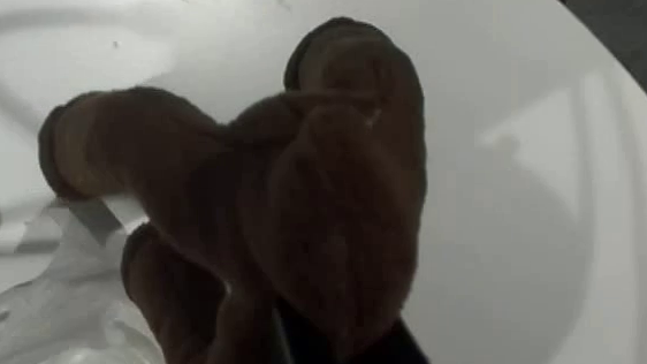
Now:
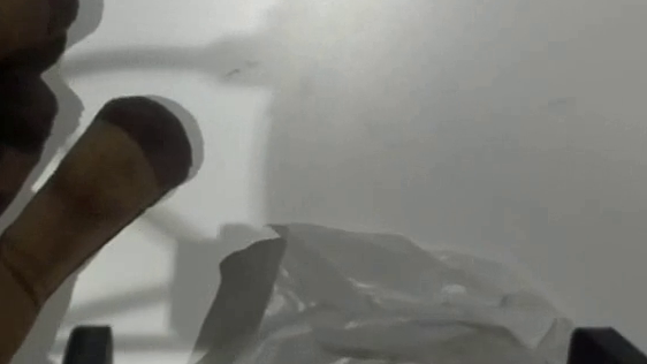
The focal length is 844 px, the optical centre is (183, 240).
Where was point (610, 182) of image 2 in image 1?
hidden
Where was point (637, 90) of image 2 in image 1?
hidden
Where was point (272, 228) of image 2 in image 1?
[46, 235]
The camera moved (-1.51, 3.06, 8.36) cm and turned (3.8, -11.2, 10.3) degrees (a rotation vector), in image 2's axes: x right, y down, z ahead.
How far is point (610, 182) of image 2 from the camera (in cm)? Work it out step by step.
In image 1: hidden, so can't triangulate
Depth by eye ≈ 29.4 cm
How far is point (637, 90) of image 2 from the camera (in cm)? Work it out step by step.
In image 1: hidden, so can't triangulate
Depth by eye ≈ 29.4 cm
